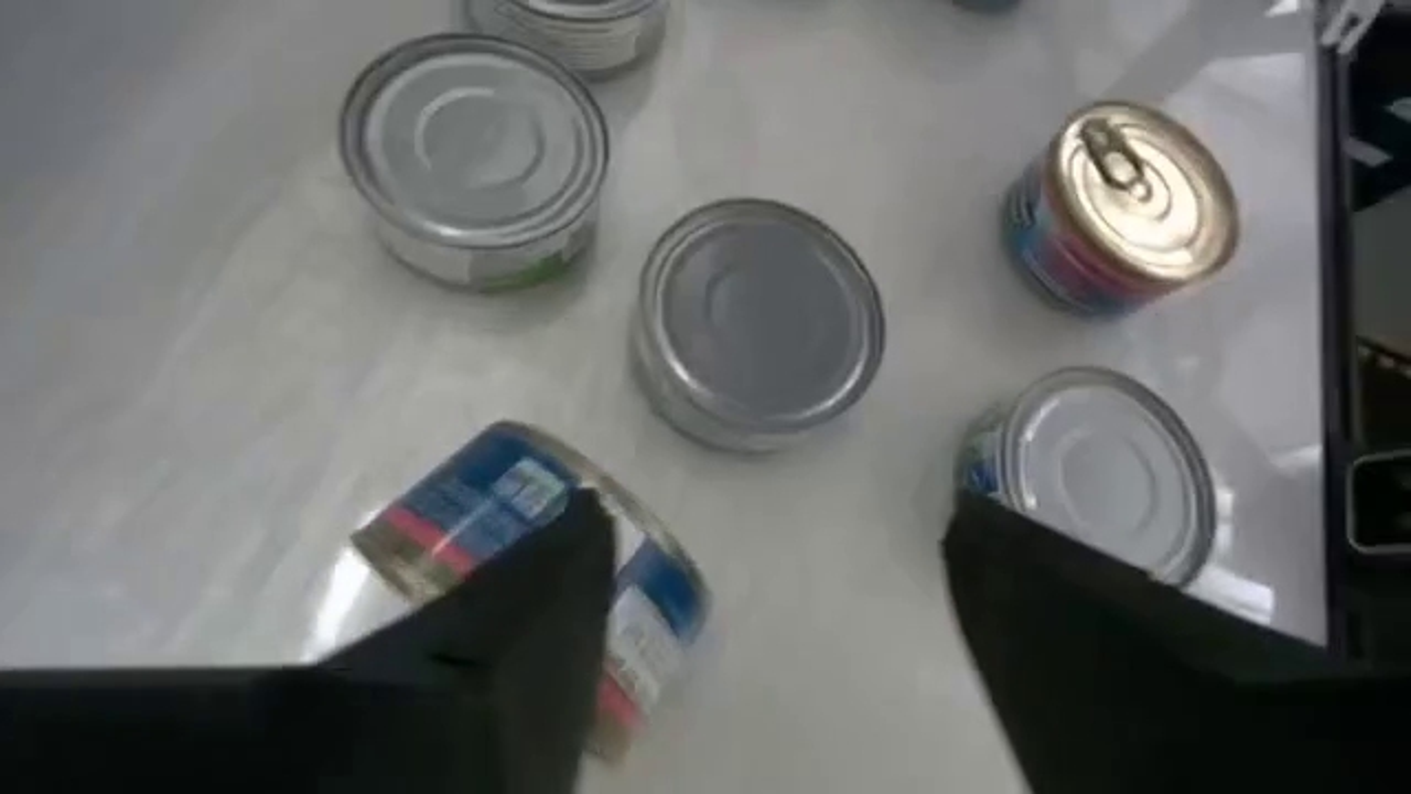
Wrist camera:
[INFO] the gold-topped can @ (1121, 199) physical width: 0.08 m.
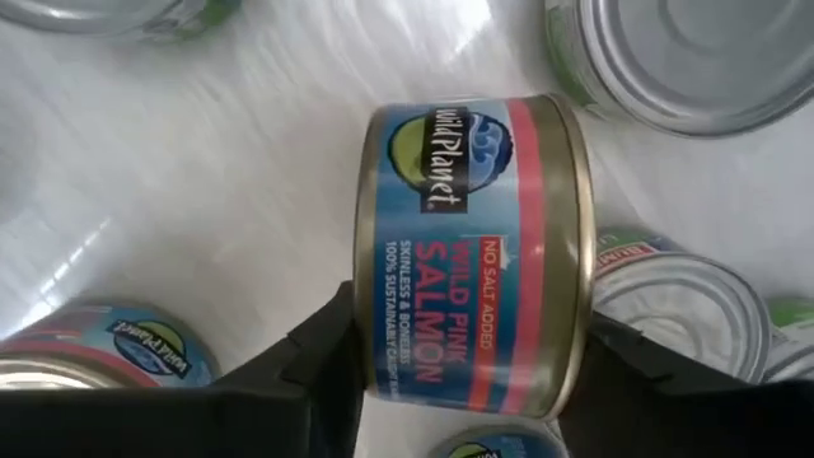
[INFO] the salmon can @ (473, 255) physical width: 0.04 m.
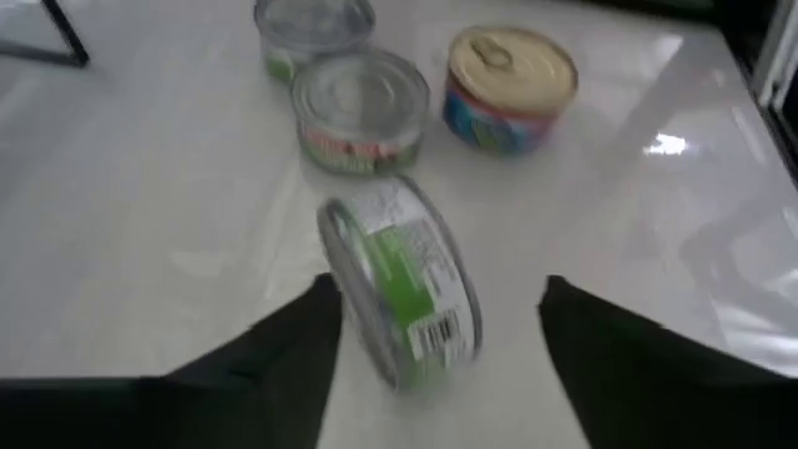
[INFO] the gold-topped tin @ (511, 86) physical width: 0.08 m.
